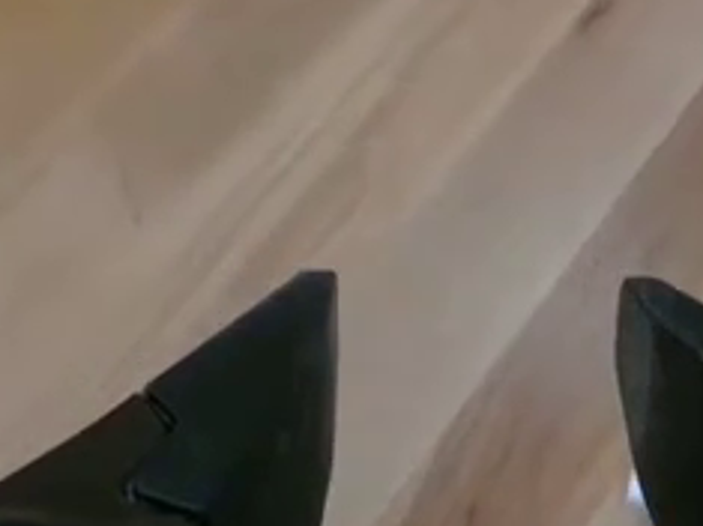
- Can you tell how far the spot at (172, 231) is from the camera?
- 0.275 m from the camera.
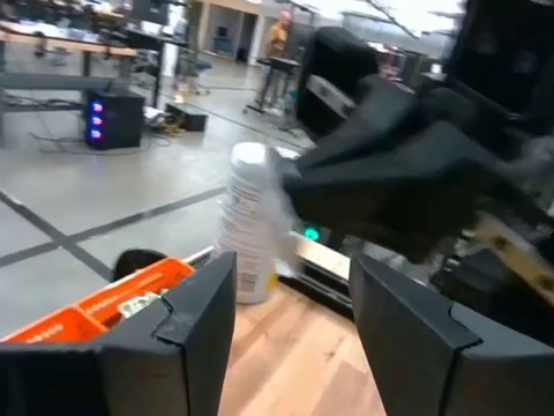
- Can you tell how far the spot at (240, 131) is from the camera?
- 4.989 m from the camera.
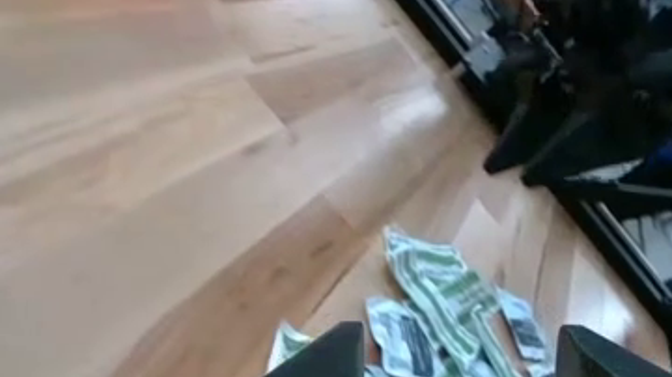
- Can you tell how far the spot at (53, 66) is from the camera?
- 0.280 m from the camera.
